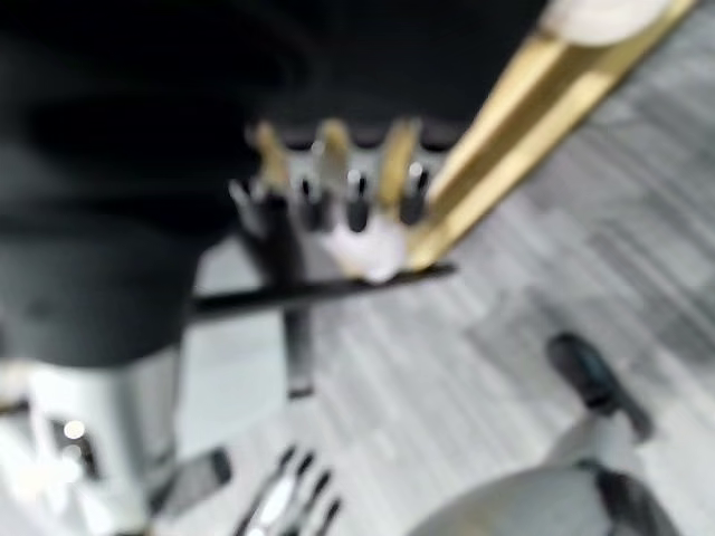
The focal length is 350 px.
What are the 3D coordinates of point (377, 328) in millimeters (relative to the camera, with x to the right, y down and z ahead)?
(91, 110, 879)

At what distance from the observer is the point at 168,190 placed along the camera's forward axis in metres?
0.08

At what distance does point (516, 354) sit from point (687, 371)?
0.23m

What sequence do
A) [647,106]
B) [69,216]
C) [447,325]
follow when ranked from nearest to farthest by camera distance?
[69,216] → [647,106] → [447,325]

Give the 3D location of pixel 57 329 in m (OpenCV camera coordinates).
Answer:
(-0.072, 0.011, 0.090)

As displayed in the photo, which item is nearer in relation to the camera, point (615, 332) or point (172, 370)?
point (172, 370)

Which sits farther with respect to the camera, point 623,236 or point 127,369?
point 623,236

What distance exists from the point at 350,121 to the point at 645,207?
616 millimetres

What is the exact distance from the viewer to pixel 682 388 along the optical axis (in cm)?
51.2

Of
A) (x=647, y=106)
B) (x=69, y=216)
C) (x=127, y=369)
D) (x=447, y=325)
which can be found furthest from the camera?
(x=447, y=325)

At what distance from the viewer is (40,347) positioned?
0.307ft

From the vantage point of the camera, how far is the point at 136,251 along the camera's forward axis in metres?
0.08

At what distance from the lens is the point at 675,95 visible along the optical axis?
48.9cm

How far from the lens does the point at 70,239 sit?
0.07 m

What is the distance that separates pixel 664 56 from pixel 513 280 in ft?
1.24

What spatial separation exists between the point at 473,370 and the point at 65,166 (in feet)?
2.51

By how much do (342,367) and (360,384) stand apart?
69 millimetres

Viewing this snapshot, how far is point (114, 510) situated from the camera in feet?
0.61

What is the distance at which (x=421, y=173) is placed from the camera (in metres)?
0.14

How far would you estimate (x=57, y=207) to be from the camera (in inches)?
2.61

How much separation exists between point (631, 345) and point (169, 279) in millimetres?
675

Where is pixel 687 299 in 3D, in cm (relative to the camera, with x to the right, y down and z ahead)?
(49.1, 2.1, 49.7)
